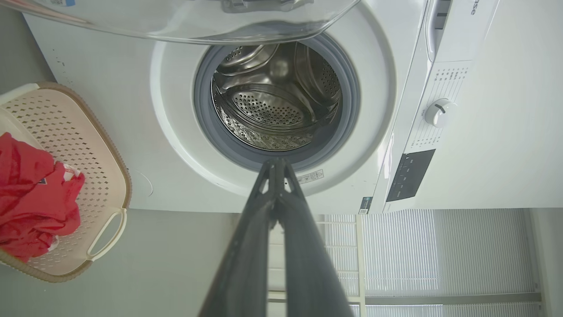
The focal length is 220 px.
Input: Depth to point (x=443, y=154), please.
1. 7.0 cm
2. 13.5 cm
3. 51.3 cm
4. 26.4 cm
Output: 3
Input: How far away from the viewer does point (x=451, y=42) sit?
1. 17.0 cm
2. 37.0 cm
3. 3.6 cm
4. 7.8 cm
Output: 2
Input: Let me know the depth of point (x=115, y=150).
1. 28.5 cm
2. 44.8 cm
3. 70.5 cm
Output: 2
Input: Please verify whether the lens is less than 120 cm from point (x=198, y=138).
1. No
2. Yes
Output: 2
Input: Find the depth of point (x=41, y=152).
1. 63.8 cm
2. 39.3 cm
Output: 2
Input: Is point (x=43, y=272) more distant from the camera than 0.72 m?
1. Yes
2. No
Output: 2
